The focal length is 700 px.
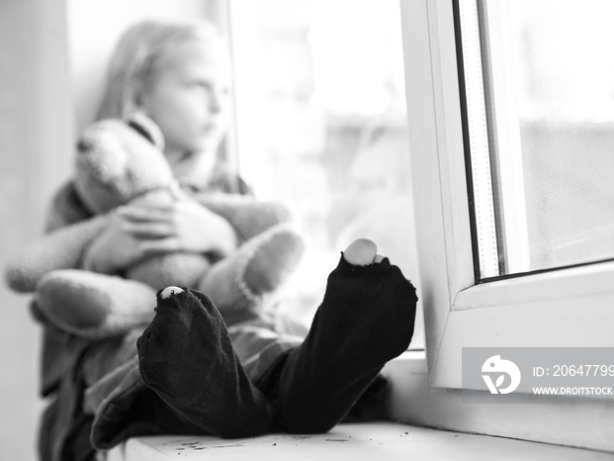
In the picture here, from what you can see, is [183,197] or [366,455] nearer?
[366,455]

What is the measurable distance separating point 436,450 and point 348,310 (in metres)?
0.13

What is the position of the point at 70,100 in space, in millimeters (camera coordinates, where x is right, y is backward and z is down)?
(-442, -1302, -243)

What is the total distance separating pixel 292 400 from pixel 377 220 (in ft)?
2.10

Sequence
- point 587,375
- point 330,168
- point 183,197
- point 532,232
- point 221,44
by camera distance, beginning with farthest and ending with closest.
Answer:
1. point 330,168
2. point 221,44
3. point 183,197
4. point 532,232
5. point 587,375

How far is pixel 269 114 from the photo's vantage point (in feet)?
4.57

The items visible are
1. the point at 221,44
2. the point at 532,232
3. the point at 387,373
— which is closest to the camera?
the point at 532,232

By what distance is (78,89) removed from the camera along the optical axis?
1231mm

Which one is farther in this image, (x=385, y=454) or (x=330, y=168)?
(x=330, y=168)

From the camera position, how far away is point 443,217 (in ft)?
2.05

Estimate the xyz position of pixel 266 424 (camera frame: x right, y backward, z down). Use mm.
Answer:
(-36, -617, 172)

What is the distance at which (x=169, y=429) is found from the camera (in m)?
0.67

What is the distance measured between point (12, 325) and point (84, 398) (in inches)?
27.5

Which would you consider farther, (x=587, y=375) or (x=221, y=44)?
(x=221, y=44)

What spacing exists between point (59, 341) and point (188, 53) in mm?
480

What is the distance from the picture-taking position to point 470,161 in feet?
1.98

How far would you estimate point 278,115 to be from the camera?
1.39 meters

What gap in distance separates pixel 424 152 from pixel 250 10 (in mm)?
869

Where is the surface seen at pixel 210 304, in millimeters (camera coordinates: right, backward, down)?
(-78, -560, 59)

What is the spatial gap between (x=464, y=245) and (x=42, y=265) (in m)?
0.60

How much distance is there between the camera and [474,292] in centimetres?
58

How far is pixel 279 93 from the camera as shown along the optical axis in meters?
1.39

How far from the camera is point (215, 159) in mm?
1222
